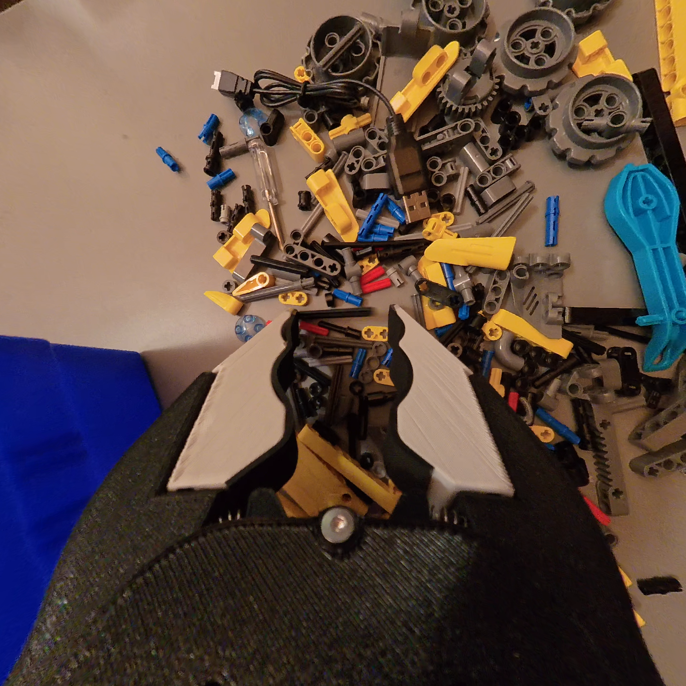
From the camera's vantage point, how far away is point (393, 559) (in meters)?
0.048

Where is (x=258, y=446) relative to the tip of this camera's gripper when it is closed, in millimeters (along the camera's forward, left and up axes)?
(-82, 21, -40)

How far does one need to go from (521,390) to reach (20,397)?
0.654ft

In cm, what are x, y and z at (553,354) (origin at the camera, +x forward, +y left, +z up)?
(14.1, -10.3, -0.6)

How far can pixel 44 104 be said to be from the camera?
0.173 m

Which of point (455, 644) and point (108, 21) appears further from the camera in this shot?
point (108, 21)

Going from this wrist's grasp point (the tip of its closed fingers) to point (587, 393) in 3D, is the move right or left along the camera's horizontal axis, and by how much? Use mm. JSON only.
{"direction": "right", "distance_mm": 116}

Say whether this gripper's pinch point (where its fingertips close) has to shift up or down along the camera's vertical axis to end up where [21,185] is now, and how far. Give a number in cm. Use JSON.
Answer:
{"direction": "up", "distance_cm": 8.1}

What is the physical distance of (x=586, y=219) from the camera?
0.145 metres

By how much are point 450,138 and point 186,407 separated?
0.161 metres

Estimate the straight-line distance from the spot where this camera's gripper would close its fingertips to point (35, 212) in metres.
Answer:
0.196

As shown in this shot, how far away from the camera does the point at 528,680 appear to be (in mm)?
37

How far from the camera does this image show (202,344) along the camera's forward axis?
162 mm

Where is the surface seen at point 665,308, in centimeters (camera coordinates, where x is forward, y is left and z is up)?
(12.6, -14.2, 1.5)

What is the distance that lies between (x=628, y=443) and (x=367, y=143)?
20.0 cm

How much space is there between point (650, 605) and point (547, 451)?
0.157 metres

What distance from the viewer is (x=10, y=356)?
97 mm

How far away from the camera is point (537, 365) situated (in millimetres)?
139

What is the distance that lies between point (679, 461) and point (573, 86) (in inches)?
7.12

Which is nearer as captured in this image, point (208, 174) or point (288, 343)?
point (288, 343)

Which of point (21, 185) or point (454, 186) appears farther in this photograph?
point (21, 185)

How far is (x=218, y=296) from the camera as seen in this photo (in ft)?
0.516

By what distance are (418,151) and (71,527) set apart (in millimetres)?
200

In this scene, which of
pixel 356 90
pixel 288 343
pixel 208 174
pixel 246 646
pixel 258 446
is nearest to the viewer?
pixel 246 646

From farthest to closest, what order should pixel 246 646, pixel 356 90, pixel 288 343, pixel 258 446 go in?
pixel 356 90
pixel 288 343
pixel 258 446
pixel 246 646

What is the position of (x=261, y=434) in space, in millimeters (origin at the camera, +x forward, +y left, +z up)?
(73, 21, -23)

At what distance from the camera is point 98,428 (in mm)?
119
